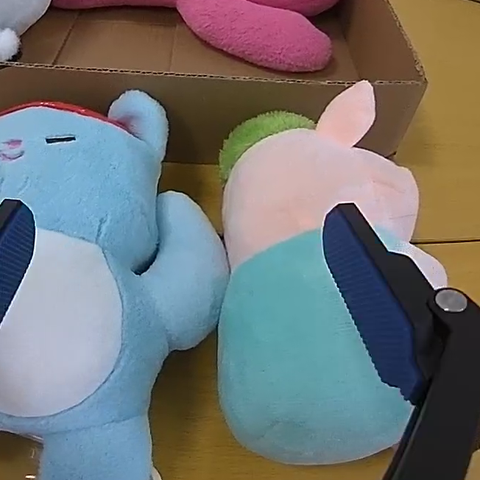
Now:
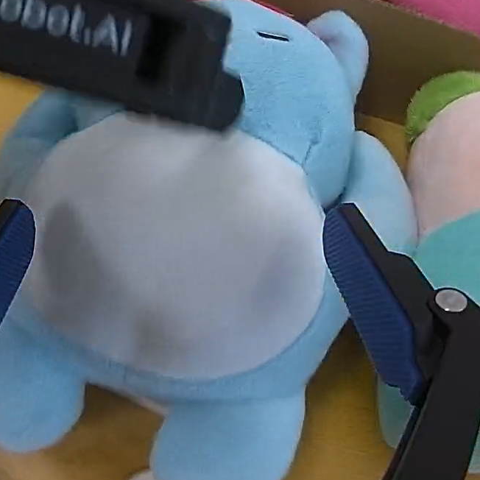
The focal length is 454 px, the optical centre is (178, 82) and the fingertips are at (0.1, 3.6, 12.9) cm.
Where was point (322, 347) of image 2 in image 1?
[143, 378]
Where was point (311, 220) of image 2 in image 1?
[108, 285]
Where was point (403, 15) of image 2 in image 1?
[195, 80]
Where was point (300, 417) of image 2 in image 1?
[145, 433]
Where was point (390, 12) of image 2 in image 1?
[184, 79]
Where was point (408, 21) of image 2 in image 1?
[202, 83]
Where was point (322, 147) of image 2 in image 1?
[111, 224]
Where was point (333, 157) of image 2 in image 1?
[126, 228]
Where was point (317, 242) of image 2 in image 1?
[115, 301]
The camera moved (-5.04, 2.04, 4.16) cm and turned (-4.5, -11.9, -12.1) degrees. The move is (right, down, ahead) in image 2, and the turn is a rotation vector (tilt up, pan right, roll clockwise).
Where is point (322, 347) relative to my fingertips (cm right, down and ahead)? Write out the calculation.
In image 1: (143, 378)
Lens distortion: too large to triangulate
Estimated depth ≈ 11.7 cm
Right of the camera ≈ 4.4 cm
Down from the camera ≈ 8.1 cm
From the fingertips = (right, down, depth) - fingertips = (4.4, 8.1, 11.7) - (0.1, 3.6, 12.9) = (4.3, 4.5, -1.2) cm
Between the fingers? no
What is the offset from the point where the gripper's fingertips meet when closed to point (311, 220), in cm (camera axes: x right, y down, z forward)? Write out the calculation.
In image 1: (108, 285)
Lens distortion: too large to triangulate
Estimated depth ≈ 13.2 cm
Right of the camera ≈ 4.1 cm
Down from the camera ≈ 4.3 cm
From the fingertips = (right, down, depth) - fingertips = (4.1, 4.3, 13.2) - (0.1, 3.6, 12.9) = (4.0, 0.7, 0.3) cm
Between the fingers? maybe
